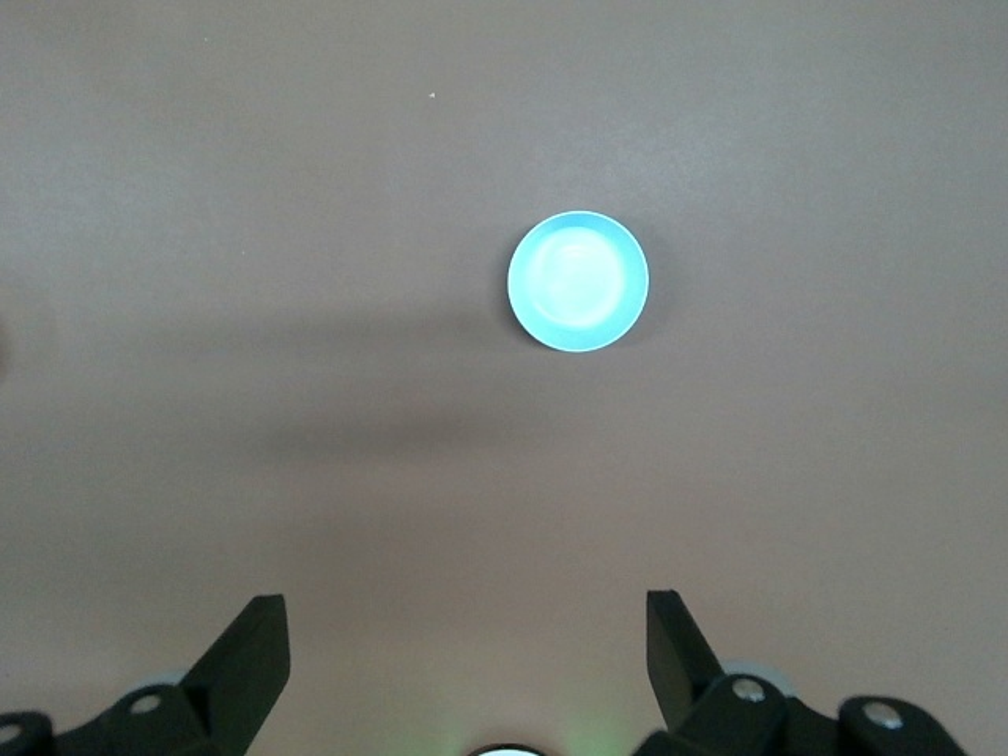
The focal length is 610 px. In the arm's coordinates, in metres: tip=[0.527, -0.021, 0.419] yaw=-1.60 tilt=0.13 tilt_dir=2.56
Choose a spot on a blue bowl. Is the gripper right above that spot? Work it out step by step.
Blue bowl: at (578, 266)
Going straight down, the gripper lands at: (521, 344)
Error right in the image ≈ 0.053 m
Error up in the image ≈ 0.072 m
Image right, in the arm's axes = (cos(yaw), sin(yaw)) = (cos(-1.60), sin(-1.60)) = (-0.029, -1.000)
Image up, in the arm's axes = (-sin(yaw), cos(yaw)) = (1.000, -0.029)
Move = error right × image right + error up × image up = 0.053 × (-0.029, -1.000) + 0.072 × (1.000, -0.029) = (0.070, -0.055) m
New position = tip + move = (0.527, -0.021) + (0.070, -0.055) = (0.597, -0.076) m
Distance to move = √(0.070² + (-0.055)²) = 0.089 m
Lined up (within 0.02 m)? 0.089 ≥ 0.02, so no
